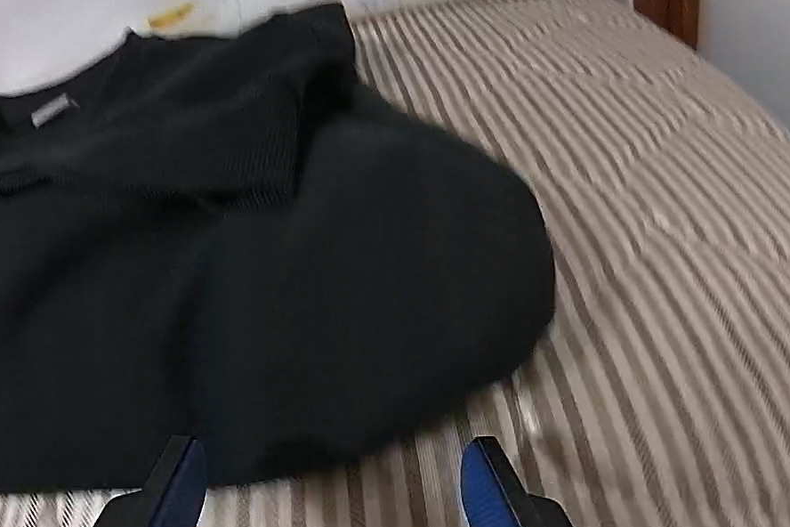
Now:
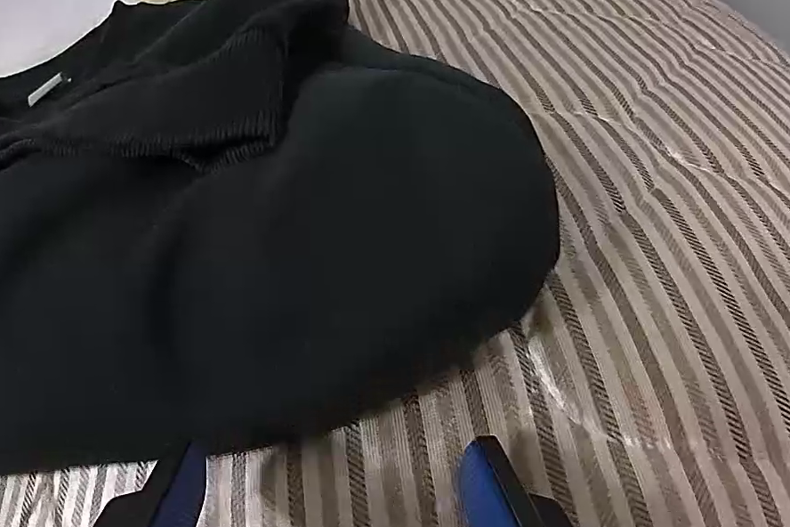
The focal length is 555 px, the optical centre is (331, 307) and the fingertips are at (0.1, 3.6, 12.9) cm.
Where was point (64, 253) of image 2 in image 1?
[86, 289]
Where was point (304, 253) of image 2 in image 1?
[320, 307]
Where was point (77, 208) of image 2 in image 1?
[100, 247]
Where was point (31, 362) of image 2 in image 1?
[46, 390]
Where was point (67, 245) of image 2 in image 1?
[89, 282]
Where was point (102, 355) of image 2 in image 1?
[119, 389]
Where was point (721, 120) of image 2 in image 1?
[708, 190]
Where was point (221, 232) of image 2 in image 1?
[242, 283]
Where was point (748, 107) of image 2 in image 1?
[735, 177]
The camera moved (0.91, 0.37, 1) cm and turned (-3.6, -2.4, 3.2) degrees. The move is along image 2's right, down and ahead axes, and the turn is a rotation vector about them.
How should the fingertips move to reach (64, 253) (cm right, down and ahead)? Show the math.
Match in image 1: (86, 289)
Lens distortion: too large to triangulate
Estimated depth ≈ 14.0 cm
Right of the camera ≈ -7.4 cm
Down from the camera ≈ -1.5 cm
Offset = (right, down, depth) - fingertips = (-7.4, -1.5, 14.0) - (0.1, 3.6, 12.9) = (-7.5, -5.1, 1.1) cm
Between the fingers? no
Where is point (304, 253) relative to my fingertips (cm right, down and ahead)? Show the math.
Match in image 1: (320, 307)
Lens distortion: small
Corrected for the turn = (320, 307) rotated by (3.6, 2.4, -3.2) degrees = (342, 272)
Disparity in x = 342 - 304 = 38 px
Pixels from centre = 342 - 331 = 11 px
Depth = (focal length * move right - pixels from centre * move ahead) / disparity = (555 * 0.91 - 11 * 1) / 38 = (505.05 - 11) / 38 = 494.05 / 38 = 13.0 cm
Right of the camera = (x - centre x) * depth / focal length = (304 - 331) * 13.0 / 555 = -0.6 cm
Down from the camera = (y - centre y) * depth / focal length = (253 - 307) * 13.0 / 555 = -1.3 cm
Offset = (right, down, depth) - fingertips = (-0.6, -1.3, 13.0) - (0.1, 3.6, 12.9) = (-0.7, -4.9, 0.1) cm
Between the fingers? no
